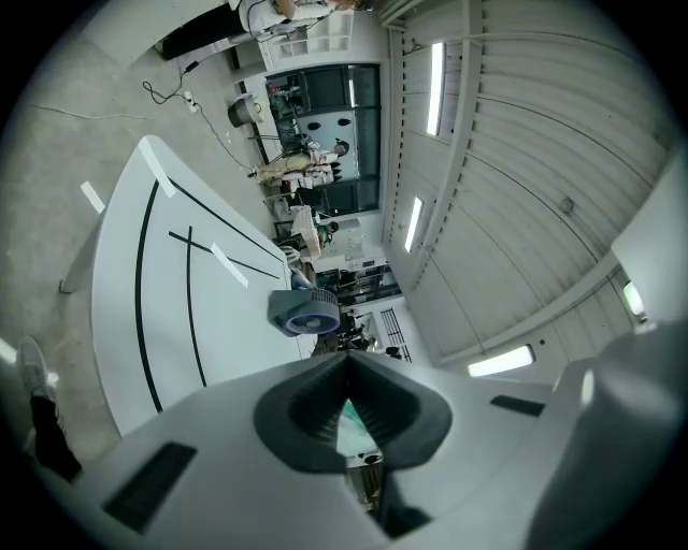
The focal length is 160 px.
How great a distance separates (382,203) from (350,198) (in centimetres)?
85.7

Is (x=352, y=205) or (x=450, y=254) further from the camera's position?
(x=352, y=205)

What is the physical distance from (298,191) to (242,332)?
3.260 m

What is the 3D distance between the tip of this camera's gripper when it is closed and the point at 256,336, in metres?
0.307

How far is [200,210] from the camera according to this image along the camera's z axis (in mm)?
217

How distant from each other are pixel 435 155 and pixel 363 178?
2.077 m

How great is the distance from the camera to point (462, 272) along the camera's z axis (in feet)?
7.261

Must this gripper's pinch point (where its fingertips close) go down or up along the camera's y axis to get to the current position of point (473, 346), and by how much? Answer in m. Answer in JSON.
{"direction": "down", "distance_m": 1.032}

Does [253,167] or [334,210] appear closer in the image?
[253,167]

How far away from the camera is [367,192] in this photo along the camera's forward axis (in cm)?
411.0

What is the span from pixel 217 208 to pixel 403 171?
395.2 centimetres

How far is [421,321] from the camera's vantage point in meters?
3.711

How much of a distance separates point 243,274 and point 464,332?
3.171m

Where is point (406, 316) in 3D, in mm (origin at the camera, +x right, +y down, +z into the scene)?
(2041, 1420, 5101)

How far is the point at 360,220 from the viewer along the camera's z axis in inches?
165.61

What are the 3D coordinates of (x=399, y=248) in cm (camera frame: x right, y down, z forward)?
(155.0, -72.3, 449.9)

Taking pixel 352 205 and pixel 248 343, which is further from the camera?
pixel 352 205

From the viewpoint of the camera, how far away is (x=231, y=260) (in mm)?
297

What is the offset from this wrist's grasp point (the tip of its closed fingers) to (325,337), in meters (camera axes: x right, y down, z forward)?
(-0.412, 1.233, 2.992)

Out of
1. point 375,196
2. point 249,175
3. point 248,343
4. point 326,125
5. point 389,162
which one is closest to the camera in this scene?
point 248,343

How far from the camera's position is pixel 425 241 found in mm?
2785

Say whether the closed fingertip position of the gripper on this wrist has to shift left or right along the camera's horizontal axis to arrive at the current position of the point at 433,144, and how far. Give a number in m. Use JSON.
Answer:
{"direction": "right", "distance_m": 1.408}

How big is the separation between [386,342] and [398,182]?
4521 millimetres

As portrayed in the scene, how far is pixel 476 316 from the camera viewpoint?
6.601ft

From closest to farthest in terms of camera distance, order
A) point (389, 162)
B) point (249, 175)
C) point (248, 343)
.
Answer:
point (248, 343), point (249, 175), point (389, 162)

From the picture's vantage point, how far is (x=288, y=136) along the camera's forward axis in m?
2.670

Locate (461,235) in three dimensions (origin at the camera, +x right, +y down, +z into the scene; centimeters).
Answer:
(172.5, -56.5, 207.4)
